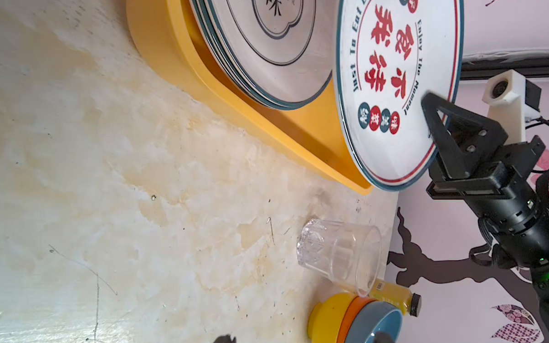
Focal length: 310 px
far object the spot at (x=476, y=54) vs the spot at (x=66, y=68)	the spot at (x=476, y=54)
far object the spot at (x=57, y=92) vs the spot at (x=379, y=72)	the spot at (x=379, y=72)
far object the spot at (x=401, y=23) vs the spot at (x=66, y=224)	the spot at (x=401, y=23)
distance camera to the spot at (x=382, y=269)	72.8 cm
